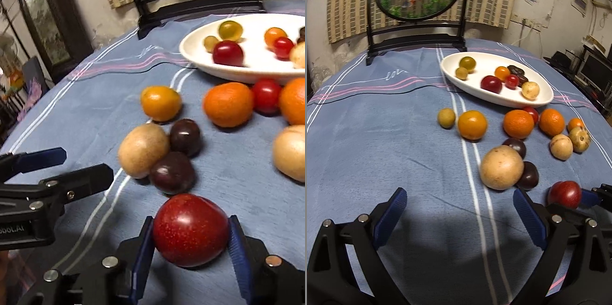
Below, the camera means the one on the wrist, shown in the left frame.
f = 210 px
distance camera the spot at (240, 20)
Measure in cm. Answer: roughly 30.6 cm
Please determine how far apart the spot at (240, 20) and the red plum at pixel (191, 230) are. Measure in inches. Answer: roughly 14.9 in
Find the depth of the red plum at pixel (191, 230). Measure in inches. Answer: roughly 3.7 in
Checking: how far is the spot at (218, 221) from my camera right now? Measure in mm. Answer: roughly 98 mm
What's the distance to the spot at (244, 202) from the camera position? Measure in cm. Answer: roughly 12.3 cm
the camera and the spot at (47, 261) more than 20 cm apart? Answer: no
